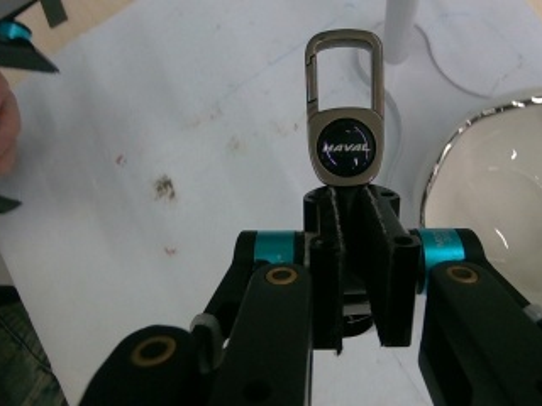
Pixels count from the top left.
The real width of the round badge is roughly two centimetres.
